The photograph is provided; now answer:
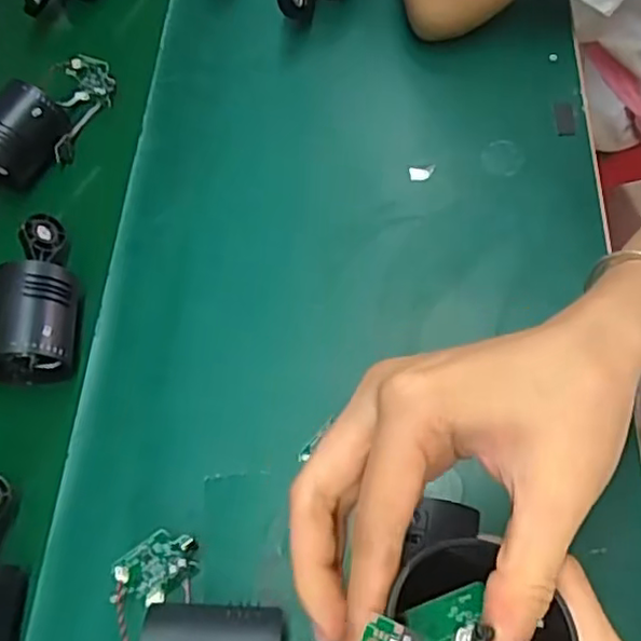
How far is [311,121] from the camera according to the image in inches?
21.07

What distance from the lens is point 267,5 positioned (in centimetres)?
58.3

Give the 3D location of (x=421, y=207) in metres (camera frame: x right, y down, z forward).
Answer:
(0.073, -0.082, 0.484)

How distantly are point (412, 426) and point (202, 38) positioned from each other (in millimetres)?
492

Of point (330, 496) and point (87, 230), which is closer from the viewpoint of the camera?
point (330, 496)

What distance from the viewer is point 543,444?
20.2cm

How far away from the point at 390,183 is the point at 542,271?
128 millimetres

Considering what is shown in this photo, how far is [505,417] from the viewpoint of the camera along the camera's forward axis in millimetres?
203

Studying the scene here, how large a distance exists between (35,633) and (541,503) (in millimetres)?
321

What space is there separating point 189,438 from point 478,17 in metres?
0.380

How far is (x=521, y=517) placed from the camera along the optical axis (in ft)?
0.650

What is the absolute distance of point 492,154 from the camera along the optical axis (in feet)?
1.621

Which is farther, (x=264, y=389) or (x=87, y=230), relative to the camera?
(x=87, y=230)

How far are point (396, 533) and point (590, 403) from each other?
0.072m

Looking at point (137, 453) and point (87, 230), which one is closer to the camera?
point (137, 453)

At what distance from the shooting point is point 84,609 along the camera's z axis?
397 millimetres

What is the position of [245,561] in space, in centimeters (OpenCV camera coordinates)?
(-4.2, 13.7, 39.9)

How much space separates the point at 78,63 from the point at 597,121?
0.534 m

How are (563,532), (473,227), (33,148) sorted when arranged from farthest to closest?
1. (33,148)
2. (473,227)
3. (563,532)

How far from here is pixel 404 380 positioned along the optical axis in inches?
8.11

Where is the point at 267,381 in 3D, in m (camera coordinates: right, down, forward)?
(-0.034, 0.039, 0.446)

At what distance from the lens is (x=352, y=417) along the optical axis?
22.5cm

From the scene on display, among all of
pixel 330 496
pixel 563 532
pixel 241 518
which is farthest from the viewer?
pixel 241 518
